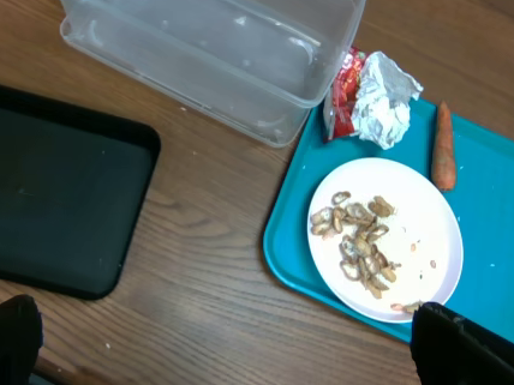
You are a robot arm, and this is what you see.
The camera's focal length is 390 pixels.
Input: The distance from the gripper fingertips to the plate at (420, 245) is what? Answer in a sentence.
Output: I estimate 421 millimetres.
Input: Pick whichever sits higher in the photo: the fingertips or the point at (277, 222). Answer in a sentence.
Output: The point at (277, 222) is higher in the photo.
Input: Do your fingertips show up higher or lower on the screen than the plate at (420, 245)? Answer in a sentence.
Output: In the photo, the fingertips appear lower than the plate at (420, 245).
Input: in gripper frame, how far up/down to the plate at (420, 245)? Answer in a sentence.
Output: You'd move 194 millimetres down.
